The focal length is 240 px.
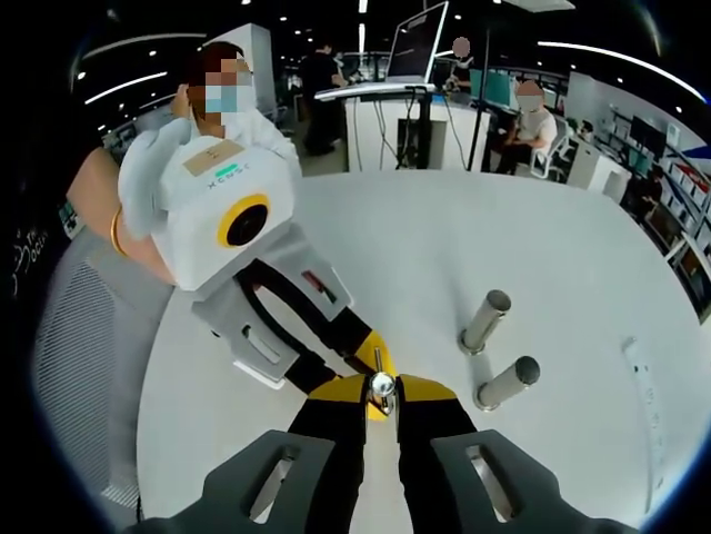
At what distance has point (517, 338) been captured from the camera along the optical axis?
0.190m

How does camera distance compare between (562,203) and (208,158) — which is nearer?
(208,158)

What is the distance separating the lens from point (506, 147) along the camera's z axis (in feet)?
5.467

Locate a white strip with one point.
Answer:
(647, 413)

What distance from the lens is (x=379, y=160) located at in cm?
182.1

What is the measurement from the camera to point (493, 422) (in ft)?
0.459

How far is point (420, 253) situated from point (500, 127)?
2.482 meters

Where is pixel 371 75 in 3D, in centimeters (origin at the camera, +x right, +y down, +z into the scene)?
(3.0, -327.0, 290.9)

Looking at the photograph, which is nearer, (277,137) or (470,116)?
(277,137)

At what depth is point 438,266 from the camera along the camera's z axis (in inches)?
10.17

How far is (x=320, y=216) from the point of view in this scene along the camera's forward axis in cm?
33.4

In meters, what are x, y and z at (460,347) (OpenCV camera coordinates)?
(0.080, 0.067, 0.190)

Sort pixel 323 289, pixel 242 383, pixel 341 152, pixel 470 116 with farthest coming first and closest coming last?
pixel 341 152 > pixel 470 116 > pixel 242 383 > pixel 323 289

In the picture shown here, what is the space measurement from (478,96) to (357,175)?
1500mm

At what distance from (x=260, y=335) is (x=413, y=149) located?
239.3cm

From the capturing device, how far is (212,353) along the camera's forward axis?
7.26 inches

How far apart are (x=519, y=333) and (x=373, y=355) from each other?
15.6 cm

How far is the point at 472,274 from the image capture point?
9.80 inches
